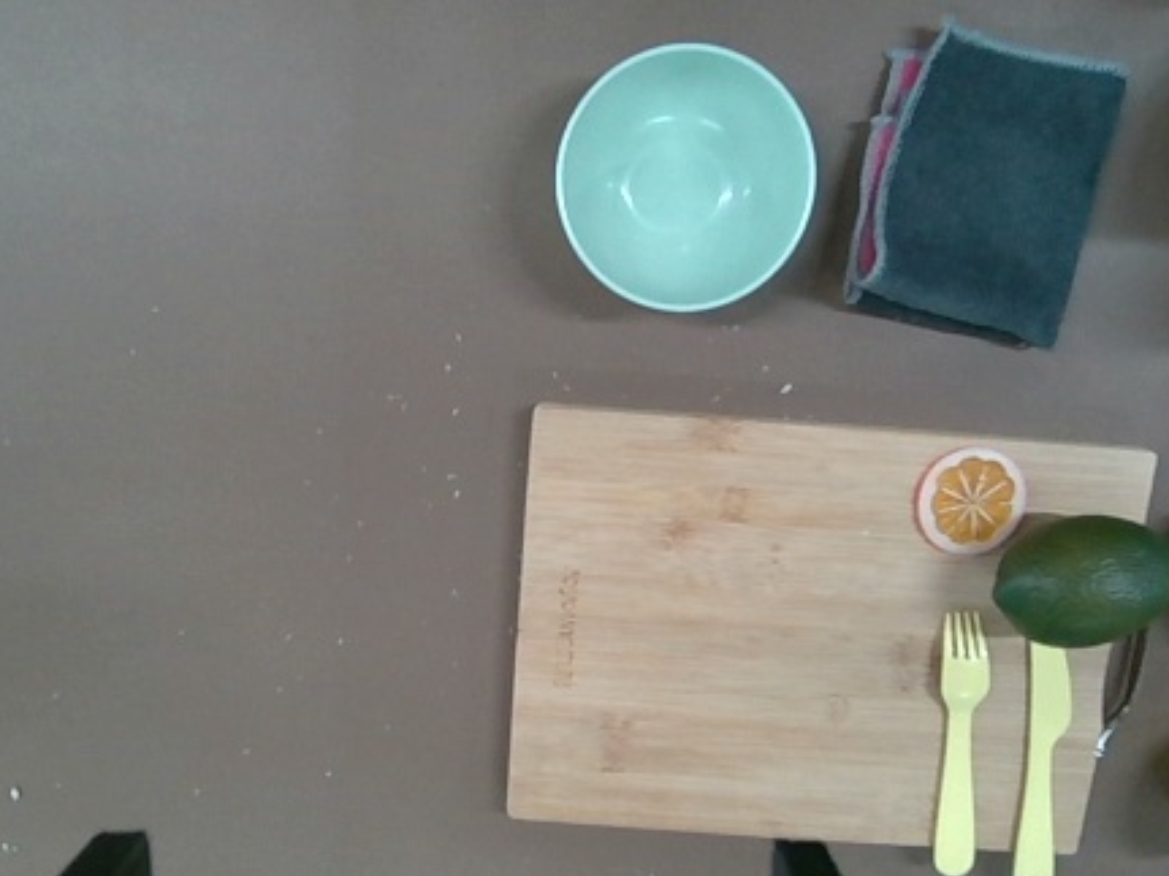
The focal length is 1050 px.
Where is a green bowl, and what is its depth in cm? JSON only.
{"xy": [687, 158], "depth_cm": 51.8}
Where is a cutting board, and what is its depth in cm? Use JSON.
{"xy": [736, 592], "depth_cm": 56.5}
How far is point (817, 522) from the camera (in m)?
0.56
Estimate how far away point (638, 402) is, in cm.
55.8
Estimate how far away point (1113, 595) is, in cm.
49.8
